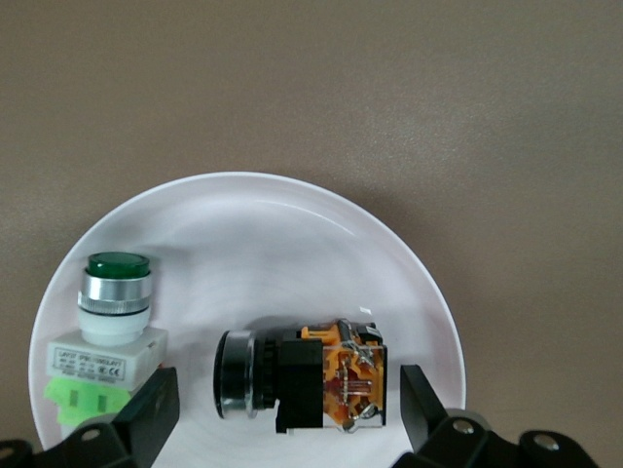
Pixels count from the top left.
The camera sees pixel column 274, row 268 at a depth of 16.8 cm.
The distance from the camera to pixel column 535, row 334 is 16.9 cm.
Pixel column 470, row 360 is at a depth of 17.2 cm.
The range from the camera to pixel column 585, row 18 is 15.3 cm.
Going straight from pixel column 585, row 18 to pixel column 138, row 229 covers 20.6 cm.
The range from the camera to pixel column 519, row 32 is 15.4 cm.
